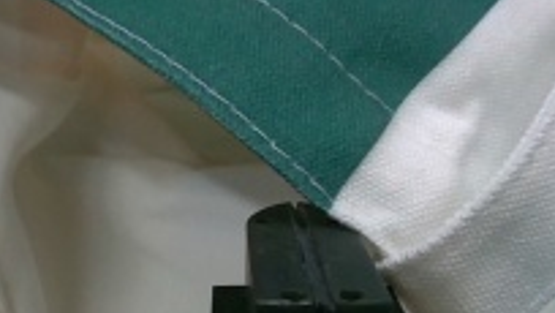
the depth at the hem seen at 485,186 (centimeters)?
About 9.9 cm.

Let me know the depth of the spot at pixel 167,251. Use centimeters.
23.5 cm or so.

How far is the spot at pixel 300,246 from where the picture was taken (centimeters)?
Close to 9.5 cm.

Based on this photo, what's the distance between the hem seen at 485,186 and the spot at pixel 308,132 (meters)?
The distance is about 0.033 m.

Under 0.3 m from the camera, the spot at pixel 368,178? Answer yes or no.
Yes

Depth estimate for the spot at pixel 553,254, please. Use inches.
4.2 in, roughly.

